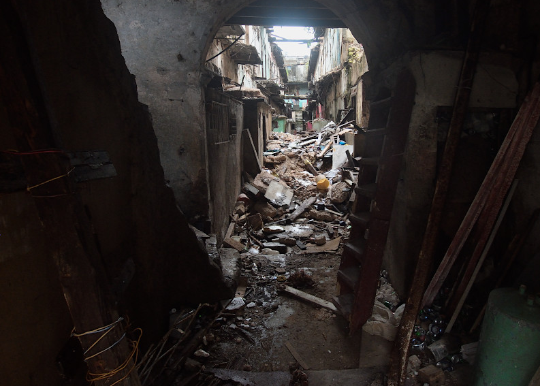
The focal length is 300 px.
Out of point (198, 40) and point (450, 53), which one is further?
point (198, 40)

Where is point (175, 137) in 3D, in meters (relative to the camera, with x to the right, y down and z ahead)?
(-1.38, -0.81, 4.44)

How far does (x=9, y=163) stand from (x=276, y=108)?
24.8m

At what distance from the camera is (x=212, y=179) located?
5.10 meters

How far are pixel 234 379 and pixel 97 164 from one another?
2.30 meters

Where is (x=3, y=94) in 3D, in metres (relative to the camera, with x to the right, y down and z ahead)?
(-1.14, -0.42, 1.32)

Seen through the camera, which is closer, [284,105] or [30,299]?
[30,299]

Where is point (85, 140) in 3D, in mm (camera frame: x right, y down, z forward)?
(-1285, -365, 2128)

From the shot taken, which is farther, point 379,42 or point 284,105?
point 284,105

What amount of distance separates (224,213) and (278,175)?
4.39 meters

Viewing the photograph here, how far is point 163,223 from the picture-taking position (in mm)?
3189

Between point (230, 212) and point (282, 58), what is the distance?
85.9 ft

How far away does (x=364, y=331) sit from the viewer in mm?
3283

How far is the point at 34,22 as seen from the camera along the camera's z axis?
168 cm

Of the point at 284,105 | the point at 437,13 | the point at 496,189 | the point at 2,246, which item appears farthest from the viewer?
the point at 284,105

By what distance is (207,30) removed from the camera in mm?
4278

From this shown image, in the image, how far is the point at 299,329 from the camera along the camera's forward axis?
375cm

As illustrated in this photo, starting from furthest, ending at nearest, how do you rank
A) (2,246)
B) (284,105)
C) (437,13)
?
(284,105), (437,13), (2,246)

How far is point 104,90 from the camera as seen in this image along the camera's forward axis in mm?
2442

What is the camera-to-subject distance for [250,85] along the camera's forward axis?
18.4m

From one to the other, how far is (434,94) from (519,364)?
8.23 feet

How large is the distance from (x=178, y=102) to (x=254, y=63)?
9.34 m

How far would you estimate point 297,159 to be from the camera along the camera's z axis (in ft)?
37.3
